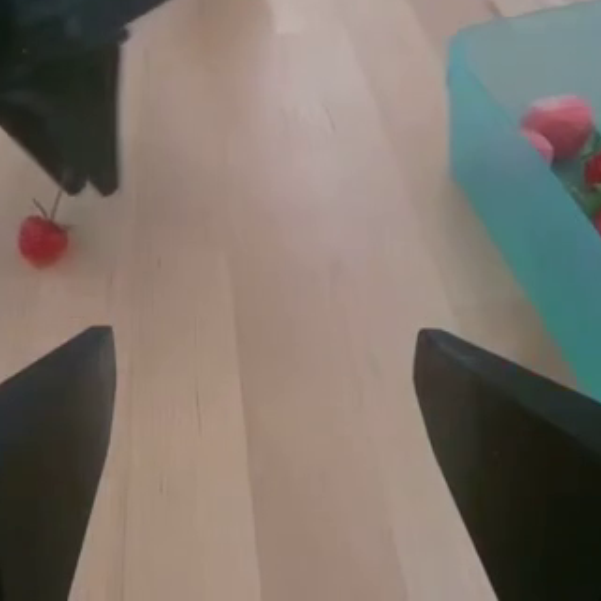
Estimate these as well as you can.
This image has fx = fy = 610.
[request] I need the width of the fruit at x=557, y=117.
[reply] 3.0 centimeters.
